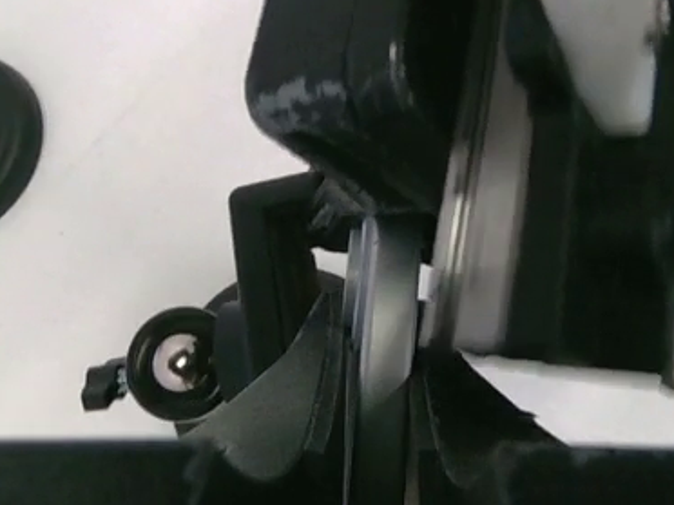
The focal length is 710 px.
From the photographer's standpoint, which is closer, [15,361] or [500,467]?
[500,467]

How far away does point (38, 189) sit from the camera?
1.313ft

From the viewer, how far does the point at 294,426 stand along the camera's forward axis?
8.2 centimetres

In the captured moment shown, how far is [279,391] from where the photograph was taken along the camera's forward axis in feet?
0.307

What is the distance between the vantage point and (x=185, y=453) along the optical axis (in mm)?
36

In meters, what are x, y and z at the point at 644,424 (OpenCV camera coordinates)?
(0.133, 0.074, 0.301)

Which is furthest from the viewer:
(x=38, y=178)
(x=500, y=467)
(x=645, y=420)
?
(x=38, y=178)

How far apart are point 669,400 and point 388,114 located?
0.277 m

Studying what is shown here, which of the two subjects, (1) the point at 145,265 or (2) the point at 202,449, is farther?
(1) the point at 145,265

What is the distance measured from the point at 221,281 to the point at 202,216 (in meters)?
0.037

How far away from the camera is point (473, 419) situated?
82mm

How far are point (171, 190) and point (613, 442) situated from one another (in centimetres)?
24.9

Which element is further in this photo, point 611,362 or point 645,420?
point 645,420

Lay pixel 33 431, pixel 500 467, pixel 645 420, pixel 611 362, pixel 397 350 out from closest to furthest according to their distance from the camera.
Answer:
pixel 500 467 < pixel 611 362 < pixel 397 350 < pixel 645 420 < pixel 33 431

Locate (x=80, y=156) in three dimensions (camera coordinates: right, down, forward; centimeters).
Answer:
(-14.0, -5.3, 39.8)

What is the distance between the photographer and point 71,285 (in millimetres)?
384

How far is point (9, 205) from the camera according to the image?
1.318ft

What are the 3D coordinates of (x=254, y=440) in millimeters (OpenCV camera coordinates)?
(-9, 20, 77)

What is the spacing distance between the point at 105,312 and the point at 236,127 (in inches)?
4.61

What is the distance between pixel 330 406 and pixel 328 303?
4.9cm

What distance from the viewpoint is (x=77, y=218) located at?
391 mm

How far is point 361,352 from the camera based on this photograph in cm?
10.5

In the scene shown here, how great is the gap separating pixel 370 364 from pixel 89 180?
32.6 centimetres
